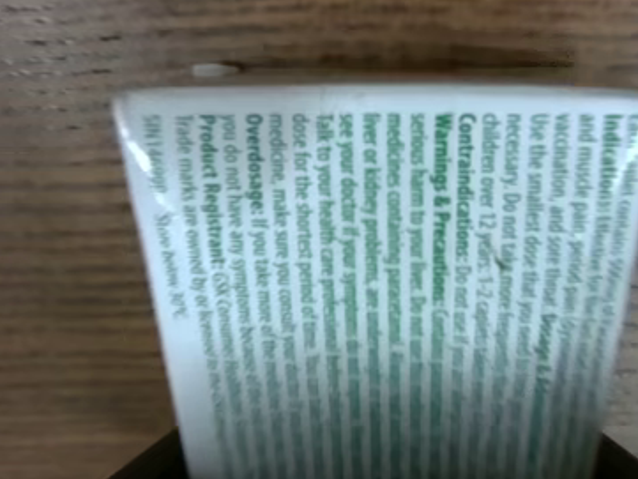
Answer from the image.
From where this photo was taken, how far away is the point at (x=435, y=425) in centimeters?
Answer:
Somewhere near 6cm.
Which of the two, the point at (x=237, y=184) or the point at (x=117, y=306), is further from the camera?
Answer:
That would be the point at (x=117, y=306).
How far is the green-print box at (x=396, y=273) located from the point at (x=435, y=425) in centimeters?
Answer:
Around 2cm.
